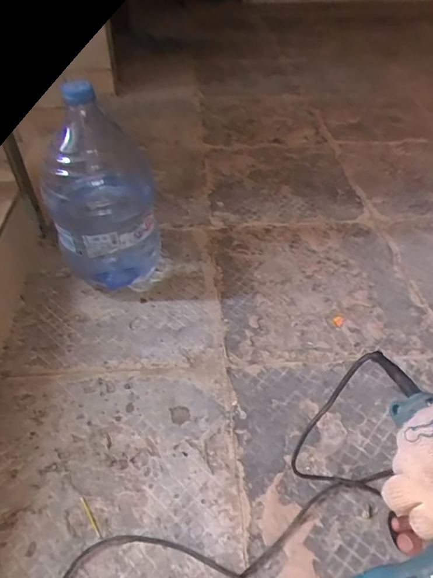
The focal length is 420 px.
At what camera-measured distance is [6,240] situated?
1.02 metres

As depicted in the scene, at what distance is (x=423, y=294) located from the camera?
3.534ft

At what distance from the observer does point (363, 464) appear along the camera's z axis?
76.1cm

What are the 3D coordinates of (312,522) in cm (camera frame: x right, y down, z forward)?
(15.9, 38.6, 69.4)

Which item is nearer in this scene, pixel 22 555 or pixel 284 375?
pixel 22 555

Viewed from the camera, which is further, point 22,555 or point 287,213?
point 287,213

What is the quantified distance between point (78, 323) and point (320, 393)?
1.868ft

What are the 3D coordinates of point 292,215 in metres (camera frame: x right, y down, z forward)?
(0.238, -0.232, 1.321)

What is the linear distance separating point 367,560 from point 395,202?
3.545 feet

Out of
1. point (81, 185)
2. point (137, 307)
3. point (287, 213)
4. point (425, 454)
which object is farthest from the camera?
point (287, 213)

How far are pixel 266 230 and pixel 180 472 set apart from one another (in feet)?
2.48

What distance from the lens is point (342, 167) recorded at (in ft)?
5.07

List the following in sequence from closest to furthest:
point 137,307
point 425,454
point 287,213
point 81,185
1. point 425,454
2. point 81,185
3. point 137,307
4. point 287,213

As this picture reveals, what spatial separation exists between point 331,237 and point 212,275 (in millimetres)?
383

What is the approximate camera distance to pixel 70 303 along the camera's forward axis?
1.04 meters

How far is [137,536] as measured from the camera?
0.68 meters

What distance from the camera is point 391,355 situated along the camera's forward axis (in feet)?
3.09

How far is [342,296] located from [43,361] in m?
0.72

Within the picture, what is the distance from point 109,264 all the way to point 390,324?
689mm

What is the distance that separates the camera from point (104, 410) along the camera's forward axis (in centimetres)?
83.2

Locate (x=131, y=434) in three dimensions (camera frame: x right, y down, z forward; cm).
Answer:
(-16.3, 27.7, 80.0)

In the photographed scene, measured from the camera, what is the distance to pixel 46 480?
2.432ft

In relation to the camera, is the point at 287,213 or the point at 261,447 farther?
the point at 287,213
